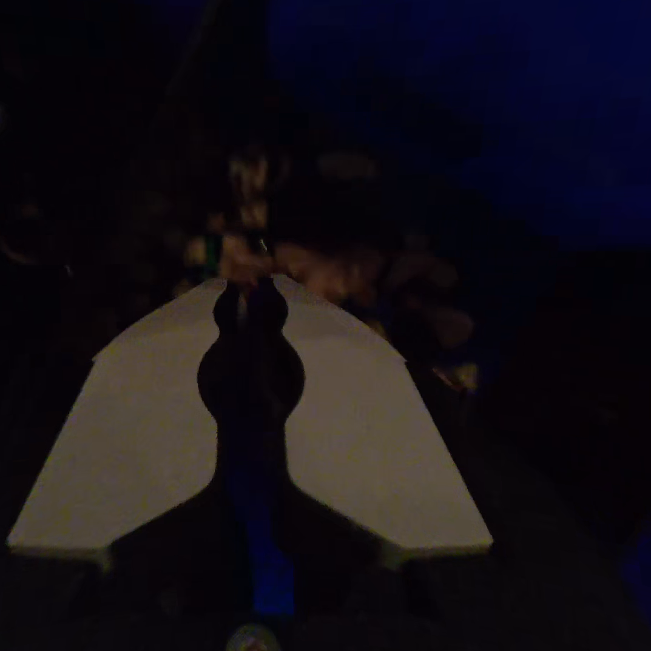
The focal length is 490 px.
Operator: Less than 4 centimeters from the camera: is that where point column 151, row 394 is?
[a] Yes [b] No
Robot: [b]
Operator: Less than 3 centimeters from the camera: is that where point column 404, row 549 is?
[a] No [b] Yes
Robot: [a]
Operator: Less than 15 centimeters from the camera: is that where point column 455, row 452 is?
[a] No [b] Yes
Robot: [b]
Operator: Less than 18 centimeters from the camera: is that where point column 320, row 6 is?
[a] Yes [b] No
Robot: [a]
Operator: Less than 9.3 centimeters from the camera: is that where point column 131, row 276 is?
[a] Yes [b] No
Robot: [b]
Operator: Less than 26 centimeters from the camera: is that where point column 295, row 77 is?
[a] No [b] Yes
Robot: [b]
